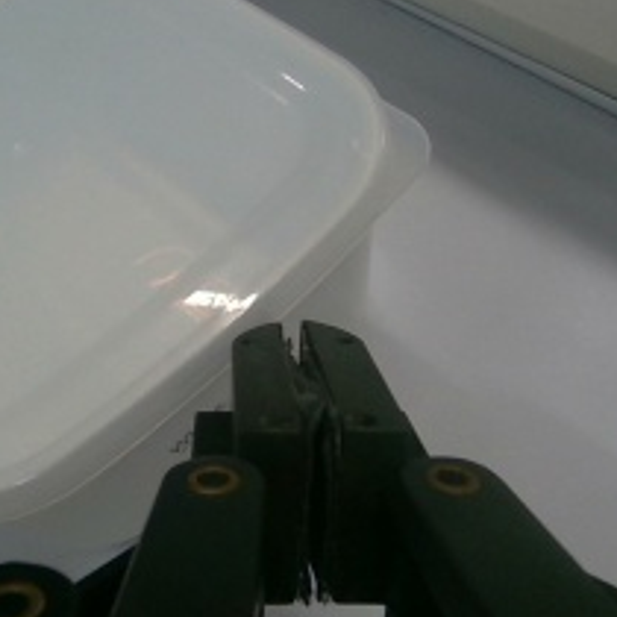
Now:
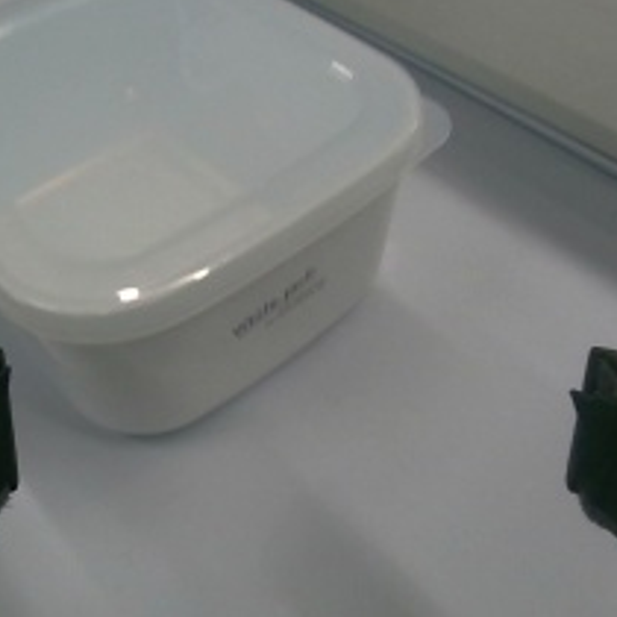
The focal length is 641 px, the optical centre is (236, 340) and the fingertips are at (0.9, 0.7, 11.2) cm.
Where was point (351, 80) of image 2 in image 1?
[298, 100]
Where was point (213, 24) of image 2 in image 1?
[122, 40]
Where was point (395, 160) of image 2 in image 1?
[358, 211]
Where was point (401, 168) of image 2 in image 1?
[371, 220]
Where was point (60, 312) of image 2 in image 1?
out of view
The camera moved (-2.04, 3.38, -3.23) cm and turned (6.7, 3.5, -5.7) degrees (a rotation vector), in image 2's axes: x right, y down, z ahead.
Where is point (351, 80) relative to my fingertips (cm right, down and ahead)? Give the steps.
In image 1: (298, 100)
Lens distortion: small
Corrected for the turn = (298, 100) rotated by (-6.7, -3.5, 5.7) degrees = (276, 188)
Shift in y = 188 - 80 = 108 px
Pixels from centre = 188 - 340 = -152 px
Depth = (focal length * move down - pixels from centre * move ahead) / shift = (641 * 3.38 - (-152) * (-3.23)) / 108 = (2166.58 - 490.96) / 108 = 1675.62 / 108 = 15.5 cm
Right of the camera = (x - centre x) * depth / focal length = (351 - 236) * 15.5 / 641 = 2.8 cm
Down from the camera = (y - centre y) * depth / focal length = (80 - 340) * 15.5 / 641 = -6.3 cm
From the fingertips = (right, down, depth) - fingertips = (2.8, -6.3, 15.5) - (0.9, 0.7, 11.2) = (1.9, -7.0, 4.3) cm
Would closing now pinch that exact spot? no
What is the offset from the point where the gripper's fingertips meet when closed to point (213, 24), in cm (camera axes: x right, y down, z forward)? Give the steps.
In image 1: (122, 40)
Lens distortion: small
Corrected for the turn = (122, 40) rotated by (-6.7, -3.5, 5.7) degrees = (113, 113)
Shift in x = 113 - 213 = -100 px
Pixels from centre = 113 - 236 = -123 px
Depth = (focal length * move right - pixels from centre * move ahead) / shift = (641 * (-2.04) - (-123) * (-3.23)) / (-100) = (-1307.64 - 397.29) / (-100) = -1704.93 / (-100) = 17.0 cm
Right of the camera = (x - centre x) * depth / focal length = (213 - 236) * 17.0 / 641 = -0.6 cm
Down from the camera = (y - centre y) * depth / focal length = (24 - 340) * 17.0 / 641 = -8.4 cm
From the fingertips = (right, down, depth) - fingertips = (-0.6, -8.4, 17.0) - (0.9, 0.7, 11.2) = (-1.5, -9.1, 5.8) cm
Would closing now pinch that exact spot? no
